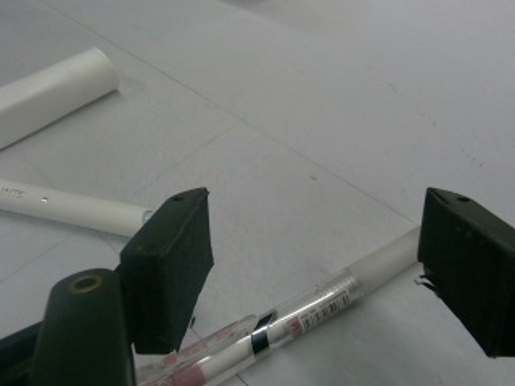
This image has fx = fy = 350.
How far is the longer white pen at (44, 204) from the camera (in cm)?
14.5
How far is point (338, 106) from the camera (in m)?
0.205
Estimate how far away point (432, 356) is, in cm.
11.7
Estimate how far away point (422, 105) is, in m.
0.209
